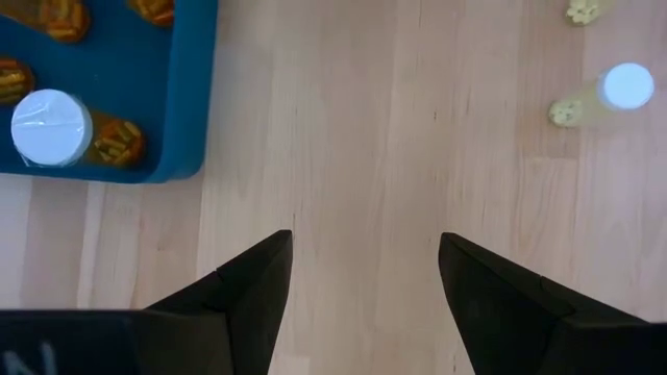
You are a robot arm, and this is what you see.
In this image, the white cap near 52,123 sits on the gripper's left.
In the gripper's forward direction, the gap from the tips to the white cap near 52,123 measures 103 millimetres.
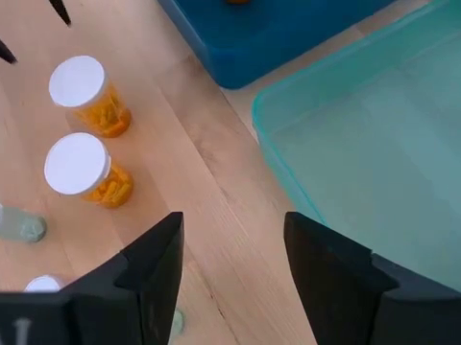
In this image, the teal tray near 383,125 sits on the gripper's right.
In the gripper's forward direction, the gap from the tips to the white cap near 79,161 measures 97 millimetres.
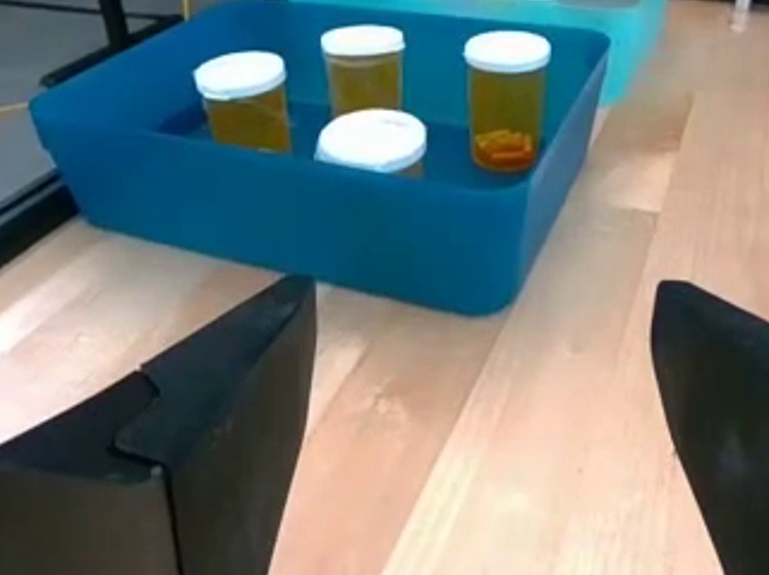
In this image, the white cap near 504,53 sits on the gripper's right.
In the gripper's forward direction, the gap from the tips to the white cap near 504,53 measures 313 millimetres.
